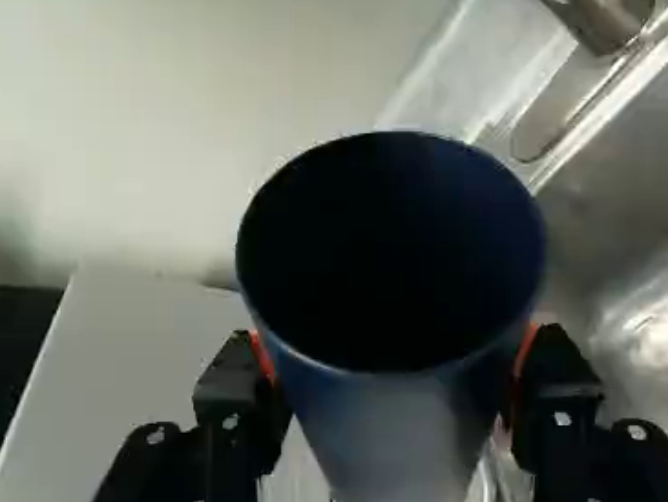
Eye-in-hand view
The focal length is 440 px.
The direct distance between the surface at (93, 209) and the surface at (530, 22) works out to 522 mm.
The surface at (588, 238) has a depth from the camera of 396 mm.
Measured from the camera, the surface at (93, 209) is 558 mm away.
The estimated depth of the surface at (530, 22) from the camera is 372 mm.
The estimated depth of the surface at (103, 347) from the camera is 470 mm.
